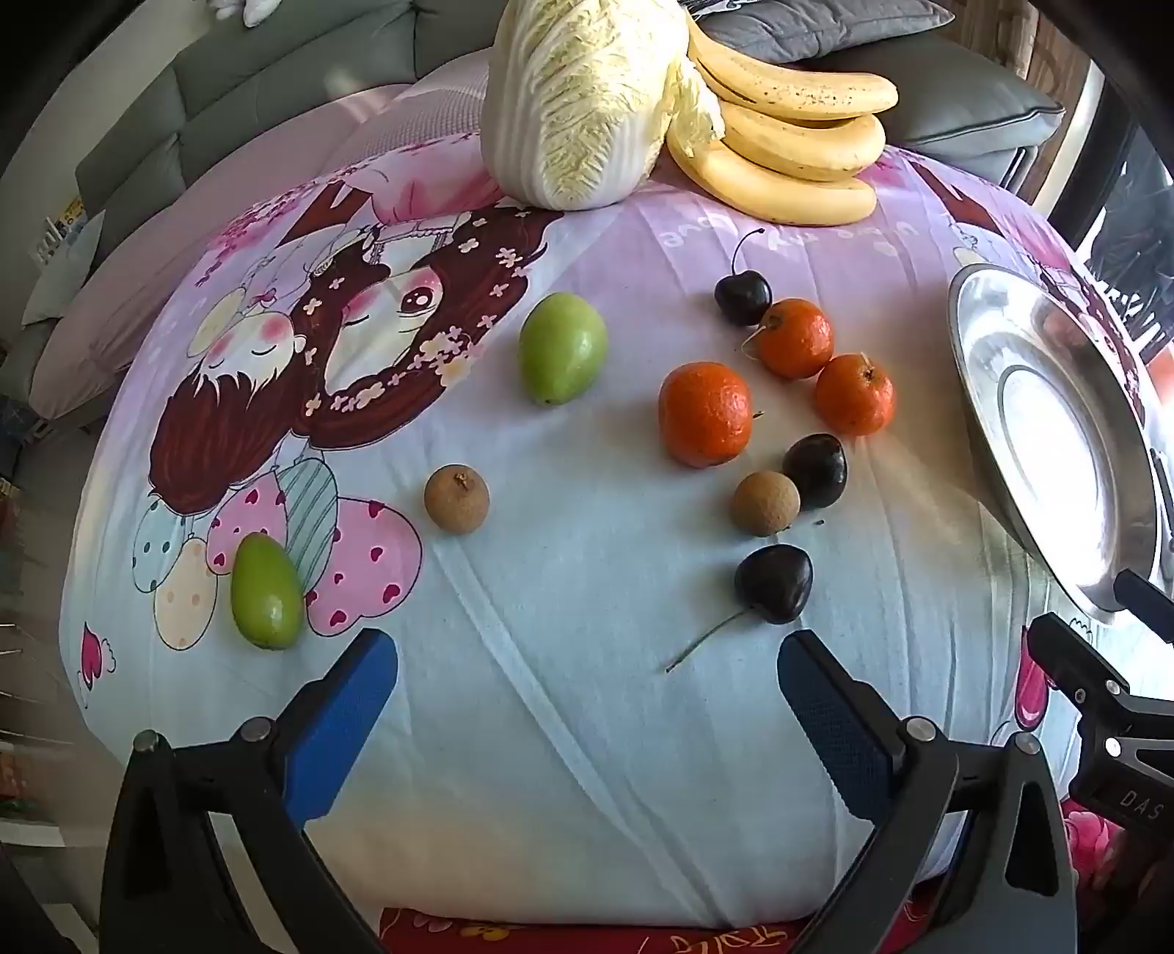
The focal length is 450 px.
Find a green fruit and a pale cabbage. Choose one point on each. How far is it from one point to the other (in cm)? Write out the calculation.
Green fruit: pixel (564, 332), depth ≈ 17.4 cm
Pale cabbage: pixel (560, 133), depth ≈ 17.5 cm
Gap in the image plane ≈ 12.3 cm
Depth gap = 17.5 − 17.4 = 0.1 cm
Straight-line distance = √(gap in the image plane² + depth gap²) = √(12.3² + 0.1²) = 12.3 cm
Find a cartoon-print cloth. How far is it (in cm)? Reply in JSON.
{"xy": [536, 773], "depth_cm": 14.1}
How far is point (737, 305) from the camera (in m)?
0.189
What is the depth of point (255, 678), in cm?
16.0
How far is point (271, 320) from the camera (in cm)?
23.0
